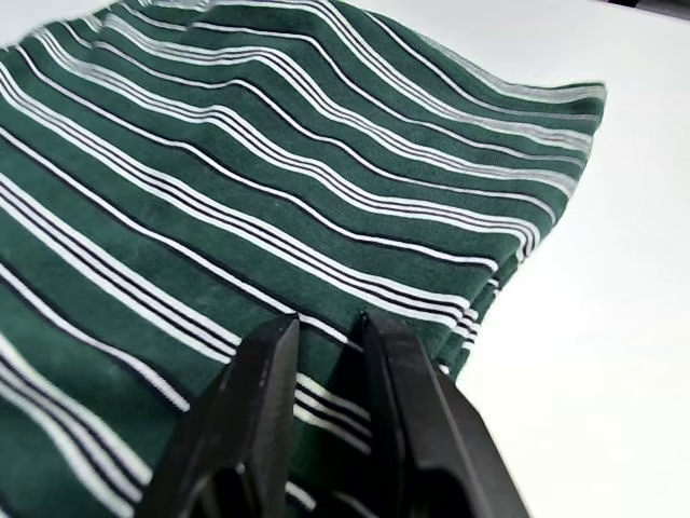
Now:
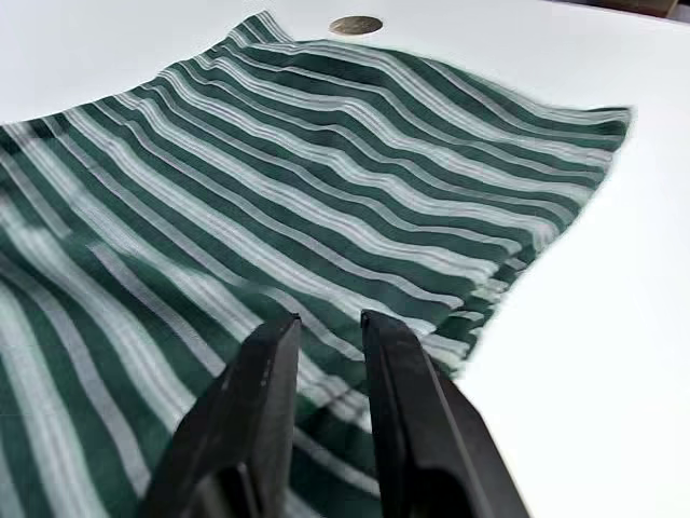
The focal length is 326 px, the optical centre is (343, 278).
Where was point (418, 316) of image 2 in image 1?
hidden
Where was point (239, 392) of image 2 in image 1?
on the gripper
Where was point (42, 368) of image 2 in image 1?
out of view
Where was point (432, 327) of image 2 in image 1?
hidden
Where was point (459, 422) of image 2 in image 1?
on the gripper
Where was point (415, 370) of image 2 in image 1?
on the gripper
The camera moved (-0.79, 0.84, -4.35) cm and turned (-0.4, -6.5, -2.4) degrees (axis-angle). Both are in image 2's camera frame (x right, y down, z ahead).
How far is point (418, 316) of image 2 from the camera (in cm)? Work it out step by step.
In image 1: hidden, so can't triangulate
Estimated depth ≈ 14.2 cm
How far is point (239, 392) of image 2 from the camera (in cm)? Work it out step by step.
In image 1: it moves with the camera, so can't triangulate
Estimated depth ≈ 6.4 cm
